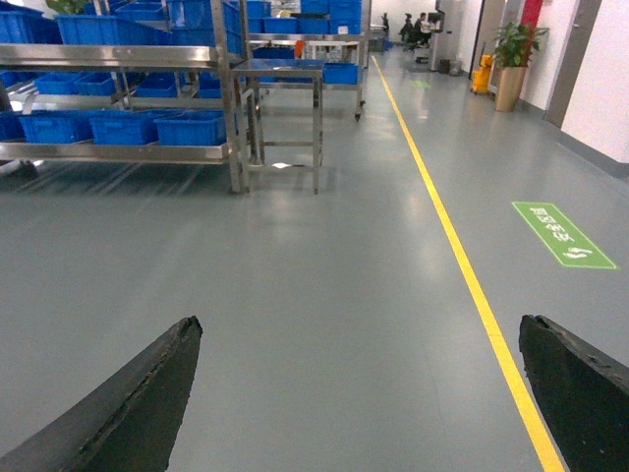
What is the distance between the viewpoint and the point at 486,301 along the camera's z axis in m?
1.684

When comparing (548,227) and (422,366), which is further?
(548,227)

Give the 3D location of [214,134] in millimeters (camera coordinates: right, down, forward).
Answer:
(-645, -670, 2397)

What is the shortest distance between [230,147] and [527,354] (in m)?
2.532

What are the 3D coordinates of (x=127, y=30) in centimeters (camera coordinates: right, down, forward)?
(-108.3, -119.6, 219.7)

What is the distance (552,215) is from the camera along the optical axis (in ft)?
7.924

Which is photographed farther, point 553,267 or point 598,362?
point 553,267

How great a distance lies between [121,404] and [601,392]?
3.47 inches

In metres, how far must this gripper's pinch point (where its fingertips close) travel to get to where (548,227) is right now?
2.549

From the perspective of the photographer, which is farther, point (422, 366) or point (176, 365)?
point (422, 366)

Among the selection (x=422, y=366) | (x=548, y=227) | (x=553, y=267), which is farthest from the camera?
(x=548, y=227)

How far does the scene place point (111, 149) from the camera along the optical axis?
7.810ft

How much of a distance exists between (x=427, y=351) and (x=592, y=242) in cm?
135.9

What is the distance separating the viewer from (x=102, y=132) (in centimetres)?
239.7

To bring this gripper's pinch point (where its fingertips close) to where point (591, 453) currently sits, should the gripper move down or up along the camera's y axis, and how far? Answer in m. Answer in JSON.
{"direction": "down", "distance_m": 0.018}

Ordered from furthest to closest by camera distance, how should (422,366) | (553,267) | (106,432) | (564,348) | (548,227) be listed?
(548,227), (553,267), (422,366), (564,348), (106,432)

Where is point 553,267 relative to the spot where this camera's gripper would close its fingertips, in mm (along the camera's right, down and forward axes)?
(1127, 92, 1814)

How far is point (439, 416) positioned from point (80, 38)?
99.09 inches

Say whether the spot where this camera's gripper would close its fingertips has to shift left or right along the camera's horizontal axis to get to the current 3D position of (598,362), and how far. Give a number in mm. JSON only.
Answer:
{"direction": "right", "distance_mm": 48}

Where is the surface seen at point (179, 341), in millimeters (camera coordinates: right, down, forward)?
(-31, 22, 87)

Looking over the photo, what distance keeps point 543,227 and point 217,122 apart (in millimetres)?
2033

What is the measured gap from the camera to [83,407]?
0.229ft

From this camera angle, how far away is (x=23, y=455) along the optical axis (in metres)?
0.060

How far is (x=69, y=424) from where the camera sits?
0.066 m

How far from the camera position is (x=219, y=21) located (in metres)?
2.110

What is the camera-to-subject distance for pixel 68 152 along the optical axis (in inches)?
94.50
